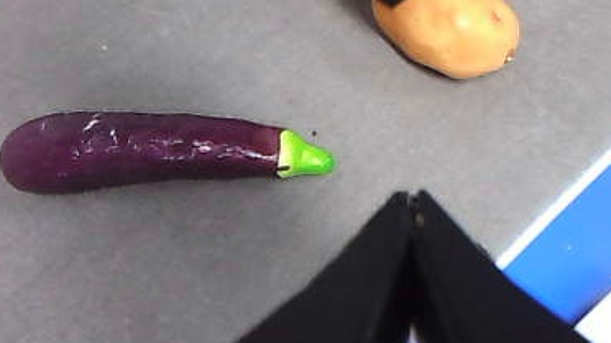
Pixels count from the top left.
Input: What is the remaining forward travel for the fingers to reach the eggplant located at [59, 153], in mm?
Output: 233
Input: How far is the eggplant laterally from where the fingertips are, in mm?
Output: left by 177
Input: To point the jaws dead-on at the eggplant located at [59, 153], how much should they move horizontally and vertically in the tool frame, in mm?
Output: left by 177, then down by 103
